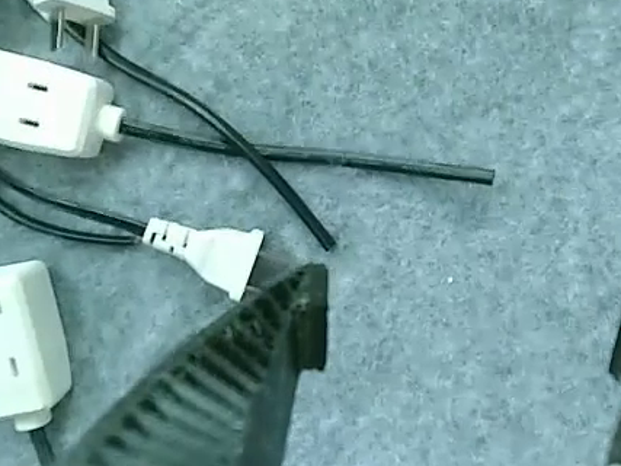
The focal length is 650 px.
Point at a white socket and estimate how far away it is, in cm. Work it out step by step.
Location: (29, 99)
Edges: (23, 149), (45, 61)
Size in the image = √((45 - 23)² + (149 - 61)²) = 91 px
Actual size ≈ 2.9 cm
Depth = focal length × actual size / size in the image = 650 × 2.9 / 91 = 20.7 cm
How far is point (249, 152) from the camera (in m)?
0.224
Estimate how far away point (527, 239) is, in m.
0.225
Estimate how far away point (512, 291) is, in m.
0.225
